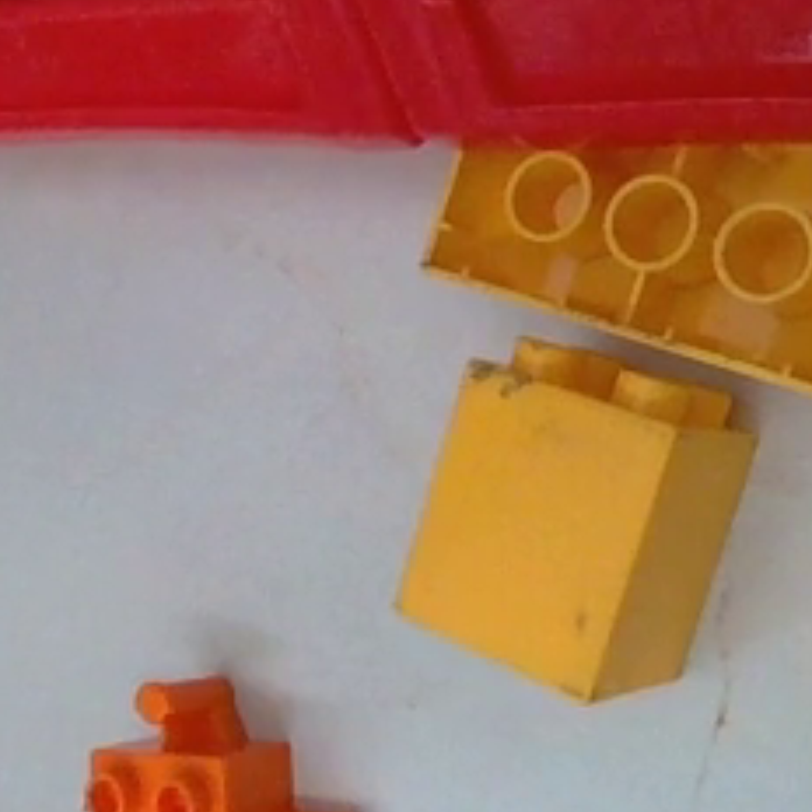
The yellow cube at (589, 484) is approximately 1.6 inches in width.
